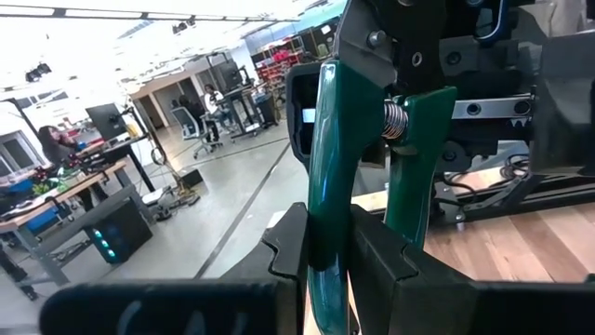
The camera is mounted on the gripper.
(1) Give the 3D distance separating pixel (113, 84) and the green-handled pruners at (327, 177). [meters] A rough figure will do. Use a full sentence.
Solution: The distance of pixel (113, 84) from the green-handled pruners at (327, 177) is about 6.08 m.
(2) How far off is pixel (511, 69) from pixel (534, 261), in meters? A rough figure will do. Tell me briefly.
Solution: The distance from pixel (534, 261) to pixel (511, 69) is 0.43 m.
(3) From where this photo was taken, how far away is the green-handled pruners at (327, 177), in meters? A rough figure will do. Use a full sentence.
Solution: Along the camera's viewing axis, the green-handled pruners at (327, 177) are 0.09 m out.
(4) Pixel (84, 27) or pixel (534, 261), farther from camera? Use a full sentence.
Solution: Of pixel (84, 27) and pixel (534, 261), the camera is farther from pixel (84, 27).
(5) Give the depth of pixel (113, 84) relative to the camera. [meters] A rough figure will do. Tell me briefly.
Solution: The z-distance from the camera to pixel (113, 84) is 5.07 m.
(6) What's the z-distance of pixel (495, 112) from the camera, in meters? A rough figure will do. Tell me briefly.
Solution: The image puts pixel (495, 112) at a depth of 0.15 m.
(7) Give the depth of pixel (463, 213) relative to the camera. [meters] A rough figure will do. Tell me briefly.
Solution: Looking through the camera, pixel (463, 213) is about 0.57 m away.
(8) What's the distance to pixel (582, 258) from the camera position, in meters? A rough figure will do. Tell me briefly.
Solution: The depth of pixel (582, 258) is 0.42 m.
